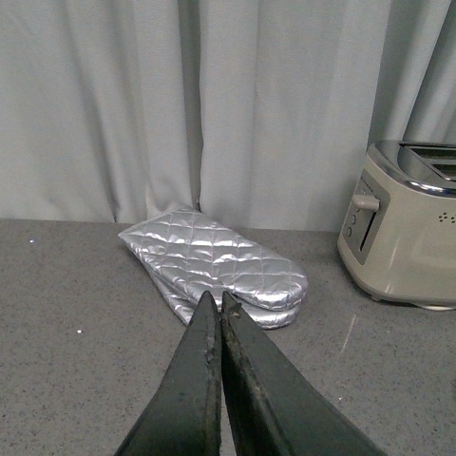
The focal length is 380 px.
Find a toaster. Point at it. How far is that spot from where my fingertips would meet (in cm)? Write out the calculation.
Where the fingertips would meet: pixel (212, 302), depth ~ 10.2 cm
Toaster: pixel (408, 241), depth ~ 46.5 cm
Forward = object depth - fingertip depth = 46.5 - 10.2 = 36.3 cm
Right of the fingertips ~ 27.8 cm
Down from the fingertips ~ -0.8 cm
Total distance = sqrt(forward**2 + right**2 + down**2) = sqrt(36.3**2 + 27.8**2 + (-0.8)**2) = 45.7 cm
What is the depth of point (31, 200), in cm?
67.7
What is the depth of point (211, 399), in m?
0.063
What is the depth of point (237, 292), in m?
0.489
